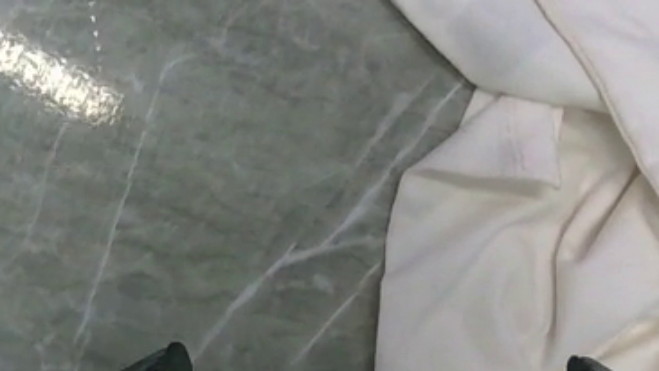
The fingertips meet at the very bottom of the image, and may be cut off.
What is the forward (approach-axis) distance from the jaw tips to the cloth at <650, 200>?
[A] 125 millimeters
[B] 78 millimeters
A
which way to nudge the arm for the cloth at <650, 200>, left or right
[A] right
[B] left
A
